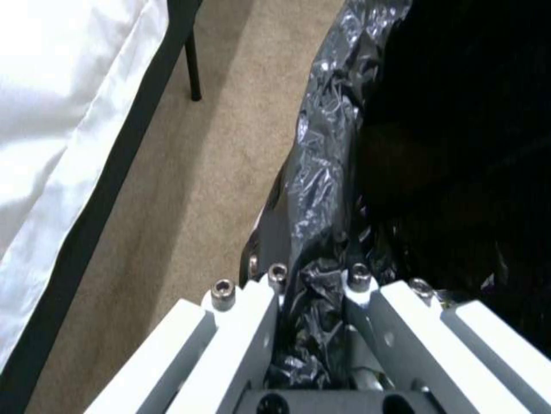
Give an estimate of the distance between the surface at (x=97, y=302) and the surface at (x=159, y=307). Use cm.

My estimate is 10.7 centimeters.

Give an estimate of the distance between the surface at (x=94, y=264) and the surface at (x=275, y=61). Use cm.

My estimate is 60.1 centimeters.

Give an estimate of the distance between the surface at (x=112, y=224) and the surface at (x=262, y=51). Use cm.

My estimate is 54.0 centimeters.

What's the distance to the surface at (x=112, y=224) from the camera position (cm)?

Approximately 55.2 centimeters.

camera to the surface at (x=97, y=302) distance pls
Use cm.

The surface at (x=97, y=302) sits about 49.2 centimeters away.

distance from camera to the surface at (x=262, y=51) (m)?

Somewhere near 0.828 meters.

